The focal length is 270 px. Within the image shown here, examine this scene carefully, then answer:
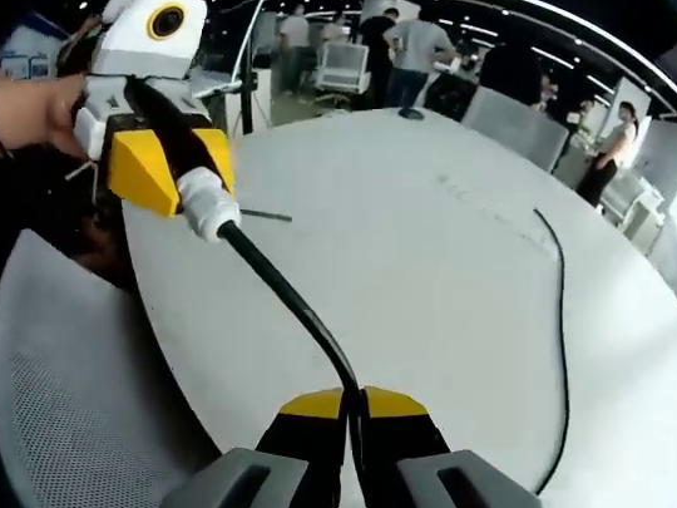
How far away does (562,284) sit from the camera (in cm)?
34.5

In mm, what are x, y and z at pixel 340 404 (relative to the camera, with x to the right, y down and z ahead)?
(0, 56, 88)

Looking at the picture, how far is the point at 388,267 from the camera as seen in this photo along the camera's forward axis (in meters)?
0.341

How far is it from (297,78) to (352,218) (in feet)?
13.883

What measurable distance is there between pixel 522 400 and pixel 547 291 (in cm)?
20.8

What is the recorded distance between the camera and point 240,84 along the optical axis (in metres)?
0.520

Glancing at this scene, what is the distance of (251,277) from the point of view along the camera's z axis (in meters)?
0.310

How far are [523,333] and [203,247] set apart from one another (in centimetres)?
45.1

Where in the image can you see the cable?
(288, 294)

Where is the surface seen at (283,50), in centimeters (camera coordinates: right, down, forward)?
(-85.5, -313.4, 314.9)

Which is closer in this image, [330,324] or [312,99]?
[330,324]

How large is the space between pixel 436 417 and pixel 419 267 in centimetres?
19.6

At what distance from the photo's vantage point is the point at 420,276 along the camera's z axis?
1.100 ft

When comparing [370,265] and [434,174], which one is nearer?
[370,265]

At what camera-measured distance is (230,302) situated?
0.283 meters

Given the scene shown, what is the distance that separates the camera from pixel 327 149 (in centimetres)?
58.2

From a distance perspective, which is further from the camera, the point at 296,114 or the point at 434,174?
the point at 296,114

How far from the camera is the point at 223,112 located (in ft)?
5.624

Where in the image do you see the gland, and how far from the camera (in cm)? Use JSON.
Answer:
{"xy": [208, 203], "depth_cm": 9.0}
